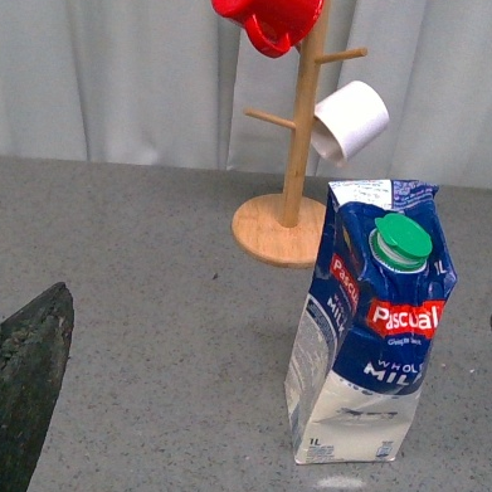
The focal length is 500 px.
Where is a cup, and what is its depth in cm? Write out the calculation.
Position in the image: (351, 115)
Edges: (315, 147), (377, 93)
Span in pixels = sqrt((377 - 315)^2 + (147 - 93)^2) = 82 px
Physical span ≈ 8.6 cm
Distance = focal length * physical span / span in pixels = 500 * 8.6 / 82 = 52.4 cm
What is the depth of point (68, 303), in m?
0.096
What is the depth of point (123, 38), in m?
0.620
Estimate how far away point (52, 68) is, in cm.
64.2
